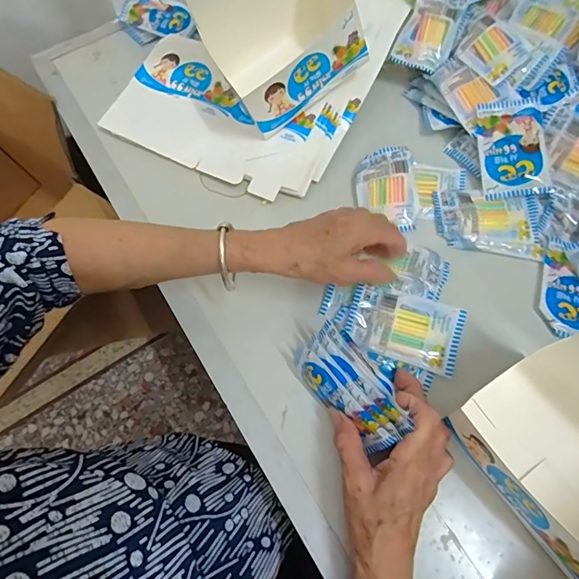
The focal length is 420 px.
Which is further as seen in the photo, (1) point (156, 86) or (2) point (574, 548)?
(1) point (156, 86)

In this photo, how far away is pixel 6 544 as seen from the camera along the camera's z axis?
19.4 centimetres

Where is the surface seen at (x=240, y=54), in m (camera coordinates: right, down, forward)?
(-0.061, -0.292, 0.524)

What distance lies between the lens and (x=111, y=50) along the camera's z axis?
58.2 cm

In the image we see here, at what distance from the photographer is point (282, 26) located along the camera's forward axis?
1.676ft

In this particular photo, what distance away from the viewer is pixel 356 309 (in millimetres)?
400

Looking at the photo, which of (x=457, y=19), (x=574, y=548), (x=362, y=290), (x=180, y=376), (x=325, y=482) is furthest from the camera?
(x=180, y=376)

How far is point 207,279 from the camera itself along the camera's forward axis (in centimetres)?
42.6

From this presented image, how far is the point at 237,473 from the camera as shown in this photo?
44.1 cm

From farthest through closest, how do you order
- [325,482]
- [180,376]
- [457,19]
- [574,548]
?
[180,376], [457,19], [325,482], [574,548]

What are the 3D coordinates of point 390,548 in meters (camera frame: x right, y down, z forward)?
(0.069, 0.176, 0.286)

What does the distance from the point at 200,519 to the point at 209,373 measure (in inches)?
4.97

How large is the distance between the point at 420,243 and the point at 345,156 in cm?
13.4

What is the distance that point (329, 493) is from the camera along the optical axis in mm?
351

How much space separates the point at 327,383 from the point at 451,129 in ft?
1.11

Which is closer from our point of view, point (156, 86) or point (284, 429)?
point (284, 429)

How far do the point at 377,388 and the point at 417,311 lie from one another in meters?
0.10

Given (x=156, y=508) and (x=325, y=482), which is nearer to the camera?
(x=156, y=508)

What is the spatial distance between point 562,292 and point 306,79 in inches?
12.99

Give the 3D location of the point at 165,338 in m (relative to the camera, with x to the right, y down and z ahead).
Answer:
(-0.320, 0.127, 1.087)

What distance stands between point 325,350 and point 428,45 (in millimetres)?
391

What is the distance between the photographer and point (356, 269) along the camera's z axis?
35.3cm

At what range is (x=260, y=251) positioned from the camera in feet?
1.06
